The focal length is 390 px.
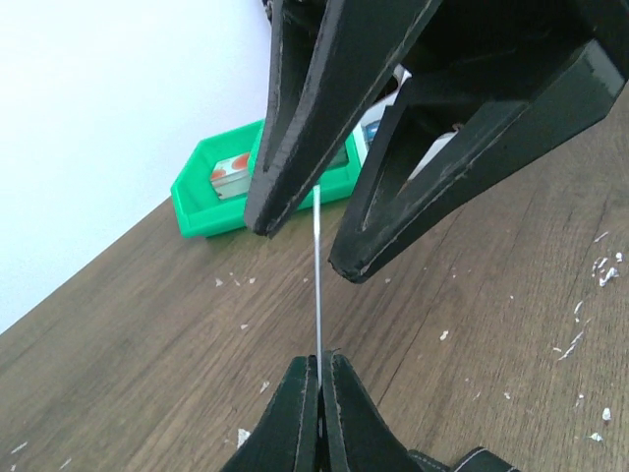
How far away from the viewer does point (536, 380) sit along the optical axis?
9.63 inches

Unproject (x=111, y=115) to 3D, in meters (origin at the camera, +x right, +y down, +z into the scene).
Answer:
(-0.320, -0.191, 0.589)

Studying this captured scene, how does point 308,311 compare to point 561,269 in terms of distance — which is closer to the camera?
point 561,269

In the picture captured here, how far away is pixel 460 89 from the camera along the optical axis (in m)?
0.11

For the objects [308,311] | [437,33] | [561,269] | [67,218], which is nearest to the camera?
[437,33]

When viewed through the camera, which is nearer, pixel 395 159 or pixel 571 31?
pixel 571 31

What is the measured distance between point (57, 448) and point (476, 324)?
37.1cm

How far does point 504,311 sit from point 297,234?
9.63 inches

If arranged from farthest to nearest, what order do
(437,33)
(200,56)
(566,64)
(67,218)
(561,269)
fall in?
(200,56)
(67,218)
(561,269)
(437,33)
(566,64)

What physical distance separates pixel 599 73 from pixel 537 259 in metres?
0.27

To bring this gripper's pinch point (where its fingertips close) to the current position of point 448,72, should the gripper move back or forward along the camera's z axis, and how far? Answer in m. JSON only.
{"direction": "forward", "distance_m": 0.020}

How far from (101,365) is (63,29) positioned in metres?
0.45

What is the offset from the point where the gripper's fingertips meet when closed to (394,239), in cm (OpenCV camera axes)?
(1.9, -3.5, 0.5)

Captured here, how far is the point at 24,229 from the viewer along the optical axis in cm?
52.4

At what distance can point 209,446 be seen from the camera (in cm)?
28.7

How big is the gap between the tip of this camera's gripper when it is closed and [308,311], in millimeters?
265

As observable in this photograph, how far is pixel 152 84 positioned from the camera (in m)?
0.63

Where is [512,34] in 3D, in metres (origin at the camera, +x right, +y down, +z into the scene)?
(0.048, -0.050, 0.094)

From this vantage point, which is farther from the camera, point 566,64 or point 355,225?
point 355,225

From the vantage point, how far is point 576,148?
1.321 ft

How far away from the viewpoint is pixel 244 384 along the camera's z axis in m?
0.32

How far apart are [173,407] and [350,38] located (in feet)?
1.11

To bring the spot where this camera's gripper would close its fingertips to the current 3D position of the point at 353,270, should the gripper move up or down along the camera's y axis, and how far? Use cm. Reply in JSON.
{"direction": "up", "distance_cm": 2.6}

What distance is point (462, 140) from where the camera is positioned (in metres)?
0.10

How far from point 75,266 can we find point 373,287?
0.48 meters

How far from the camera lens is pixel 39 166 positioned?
0.53 meters

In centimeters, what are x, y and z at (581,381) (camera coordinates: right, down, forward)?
(16.2, 8.8, 23.5)
